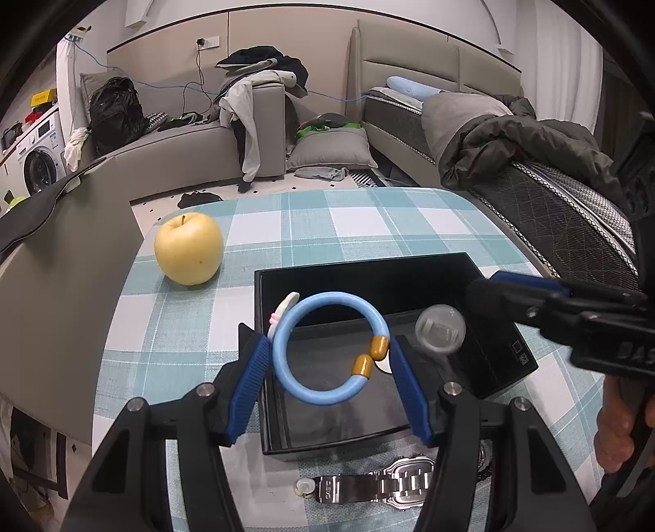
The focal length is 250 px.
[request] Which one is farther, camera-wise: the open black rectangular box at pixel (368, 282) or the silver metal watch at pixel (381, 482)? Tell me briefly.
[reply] The open black rectangular box, it's more distant.
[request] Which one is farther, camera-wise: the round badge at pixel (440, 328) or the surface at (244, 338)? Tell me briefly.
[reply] The round badge at pixel (440, 328), it's more distant.
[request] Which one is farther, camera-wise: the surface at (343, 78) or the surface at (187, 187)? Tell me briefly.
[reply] The surface at (343, 78), it's more distant.
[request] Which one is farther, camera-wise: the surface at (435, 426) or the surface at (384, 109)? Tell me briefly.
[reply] The surface at (384, 109), it's more distant.
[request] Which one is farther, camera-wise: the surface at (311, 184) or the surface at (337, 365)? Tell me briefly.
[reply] The surface at (311, 184), it's more distant.
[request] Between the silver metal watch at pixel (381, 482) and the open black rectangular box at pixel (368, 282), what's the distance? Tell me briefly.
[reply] I get 14.5 cm.
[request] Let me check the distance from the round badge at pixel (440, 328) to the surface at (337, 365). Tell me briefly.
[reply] About 8.8 cm apart.
